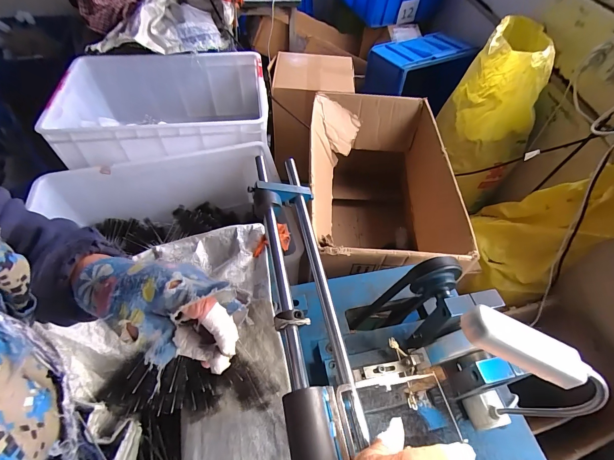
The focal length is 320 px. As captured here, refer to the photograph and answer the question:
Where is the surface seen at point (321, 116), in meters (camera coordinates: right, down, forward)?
(0.038, -0.306, 0.852)

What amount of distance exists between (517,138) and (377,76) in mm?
665

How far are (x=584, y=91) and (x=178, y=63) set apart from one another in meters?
1.216

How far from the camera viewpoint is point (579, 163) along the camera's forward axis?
87.5 centimetres

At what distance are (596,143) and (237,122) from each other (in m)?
0.931

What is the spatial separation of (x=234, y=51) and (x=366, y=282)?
3.301ft

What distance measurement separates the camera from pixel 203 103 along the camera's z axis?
1.173 m

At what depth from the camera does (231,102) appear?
118.0cm

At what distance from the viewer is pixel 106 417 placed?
349 mm

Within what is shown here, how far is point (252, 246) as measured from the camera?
0.518 meters

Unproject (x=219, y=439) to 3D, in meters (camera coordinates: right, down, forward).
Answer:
(-0.103, 0.246, 0.371)

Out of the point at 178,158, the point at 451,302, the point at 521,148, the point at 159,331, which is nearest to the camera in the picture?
the point at 159,331

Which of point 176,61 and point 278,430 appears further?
point 176,61

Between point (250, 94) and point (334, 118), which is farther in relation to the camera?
point (250, 94)

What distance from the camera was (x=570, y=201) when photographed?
0.798 meters

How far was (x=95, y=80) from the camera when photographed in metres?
1.075

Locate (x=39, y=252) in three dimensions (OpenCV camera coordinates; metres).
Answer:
(-0.222, 0.019, 0.264)

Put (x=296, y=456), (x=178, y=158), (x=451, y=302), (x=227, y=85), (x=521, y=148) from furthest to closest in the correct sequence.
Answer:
(x=227, y=85) > (x=521, y=148) > (x=178, y=158) > (x=451, y=302) > (x=296, y=456)

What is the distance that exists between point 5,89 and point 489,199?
91.03 inches

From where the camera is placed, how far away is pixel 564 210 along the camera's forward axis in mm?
817

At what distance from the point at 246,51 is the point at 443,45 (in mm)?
739

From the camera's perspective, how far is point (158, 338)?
0.228 meters

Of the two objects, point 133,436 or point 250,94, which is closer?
point 133,436
